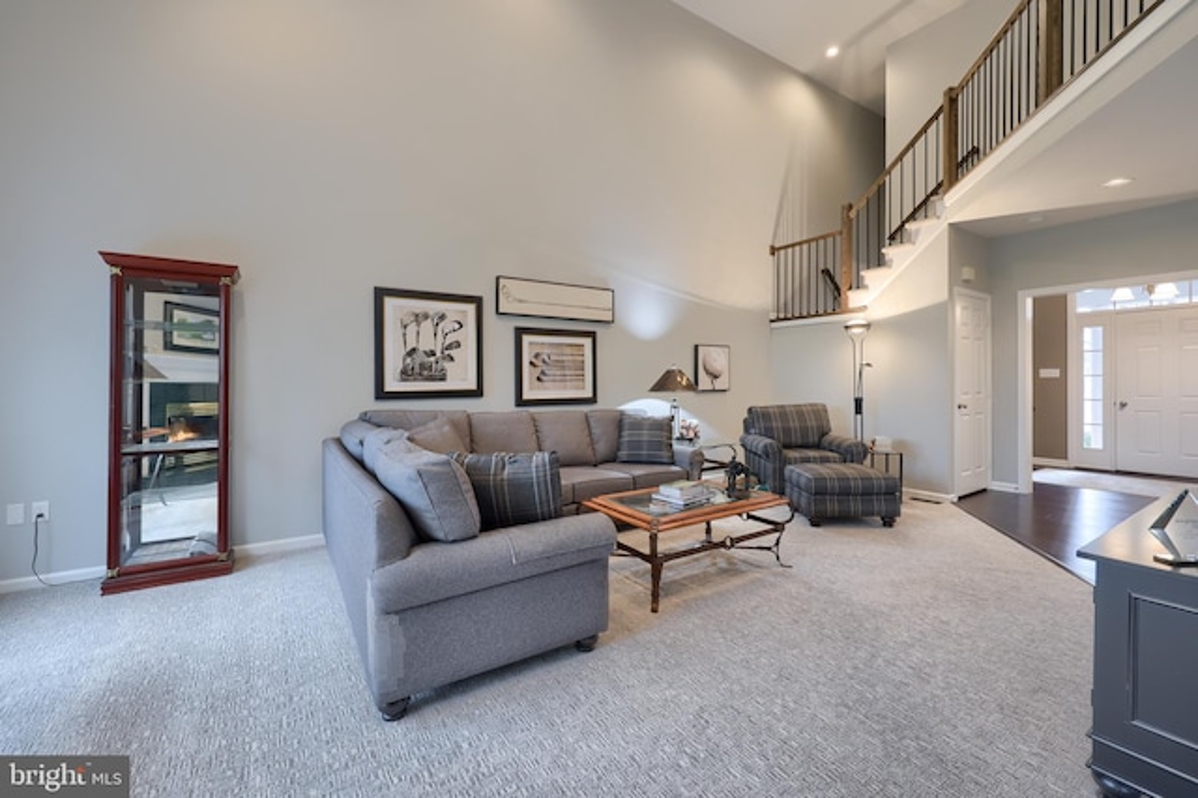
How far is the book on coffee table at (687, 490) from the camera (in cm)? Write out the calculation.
Edge pixels: (657, 493), (711, 493)
Actual span ≈ 32.3 cm
Span in pixels = 711 - 657 = 54 px
Focal length ≈ 520 px
Distance = focal length × actual span / span in pixels = 520 × 32.3 / 54 = 311.0 cm
